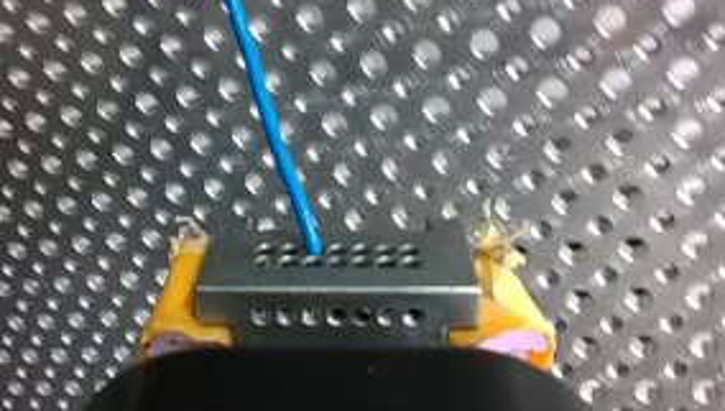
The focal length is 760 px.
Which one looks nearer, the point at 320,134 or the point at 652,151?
the point at 652,151

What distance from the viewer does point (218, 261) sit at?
0.122m

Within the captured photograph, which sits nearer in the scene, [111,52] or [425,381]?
[425,381]

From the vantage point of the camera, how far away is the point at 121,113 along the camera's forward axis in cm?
31.9

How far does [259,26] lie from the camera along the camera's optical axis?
28.4cm

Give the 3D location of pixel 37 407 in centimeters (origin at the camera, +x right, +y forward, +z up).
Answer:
(-17.9, 41.4, -11.1)

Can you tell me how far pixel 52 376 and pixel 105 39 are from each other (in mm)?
192

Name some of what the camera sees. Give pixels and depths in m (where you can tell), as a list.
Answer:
- blue cable (261, 88)
- grey connector (333, 284): 0.116 m

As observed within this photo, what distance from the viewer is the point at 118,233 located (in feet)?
1.132

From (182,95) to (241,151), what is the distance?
0.108 feet

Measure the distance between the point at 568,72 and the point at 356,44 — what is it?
7.3 centimetres

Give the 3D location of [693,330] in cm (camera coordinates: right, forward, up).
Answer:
(11.7, 27.6, -4.4)

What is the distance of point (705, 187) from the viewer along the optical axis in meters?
0.256

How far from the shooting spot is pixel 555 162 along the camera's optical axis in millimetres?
267

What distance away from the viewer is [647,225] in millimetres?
266

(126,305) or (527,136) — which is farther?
(126,305)

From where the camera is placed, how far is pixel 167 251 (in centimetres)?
34.0

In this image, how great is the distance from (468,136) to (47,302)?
233mm
